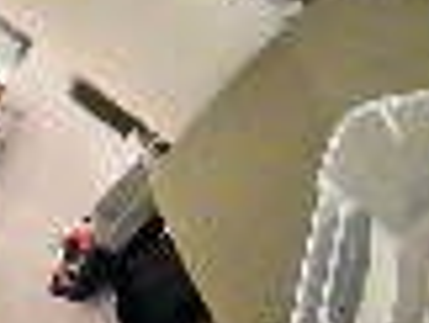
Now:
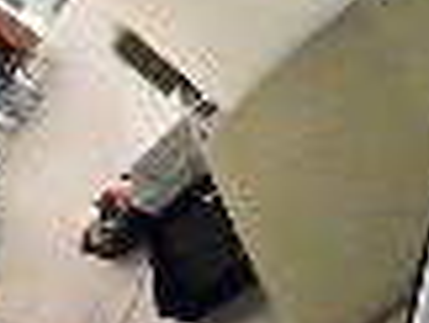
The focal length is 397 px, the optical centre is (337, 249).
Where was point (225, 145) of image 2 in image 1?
[169, 180]
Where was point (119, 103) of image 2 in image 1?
[79, 148]
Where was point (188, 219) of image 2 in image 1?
[145, 256]
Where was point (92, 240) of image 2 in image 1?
[59, 284]
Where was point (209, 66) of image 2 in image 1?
[163, 108]
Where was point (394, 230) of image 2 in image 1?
hidden
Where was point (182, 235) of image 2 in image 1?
[141, 272]
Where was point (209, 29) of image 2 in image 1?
[150, 69]
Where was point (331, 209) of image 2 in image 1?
[259, 225]
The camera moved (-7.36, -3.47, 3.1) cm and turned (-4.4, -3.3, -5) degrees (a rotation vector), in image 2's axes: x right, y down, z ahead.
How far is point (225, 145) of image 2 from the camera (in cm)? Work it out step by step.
Match in image 1: (169, 180)
Lens distortion: too large to triangulate
Depth by eye ≈ 79.6 cm
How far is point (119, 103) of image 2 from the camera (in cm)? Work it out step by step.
Match in image 1: (79, 148)
Lens distortion: too large to triangulate
Depth by eye ≈ 252.8 cm
